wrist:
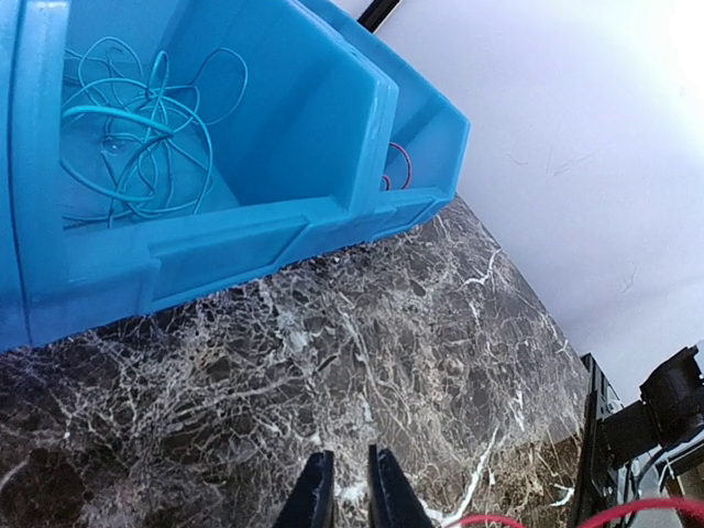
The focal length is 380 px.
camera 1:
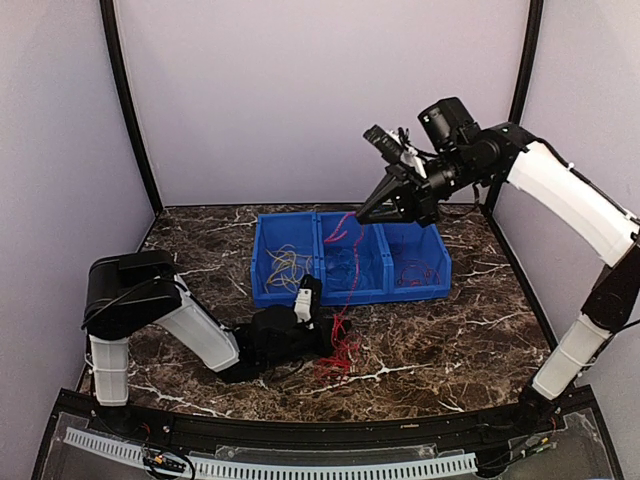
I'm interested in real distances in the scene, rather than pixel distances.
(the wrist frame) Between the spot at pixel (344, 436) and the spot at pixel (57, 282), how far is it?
about 5.5 inches
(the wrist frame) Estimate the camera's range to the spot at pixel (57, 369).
about 4.2 inches
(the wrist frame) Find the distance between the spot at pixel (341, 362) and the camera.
about 7.7 inches
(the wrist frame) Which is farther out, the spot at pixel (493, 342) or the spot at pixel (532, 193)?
the spot at pixel (532, 193)
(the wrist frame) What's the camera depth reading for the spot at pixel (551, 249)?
about 21.4 inches
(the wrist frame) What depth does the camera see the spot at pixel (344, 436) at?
about 6.6 inches
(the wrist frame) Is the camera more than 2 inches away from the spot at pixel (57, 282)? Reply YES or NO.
YES
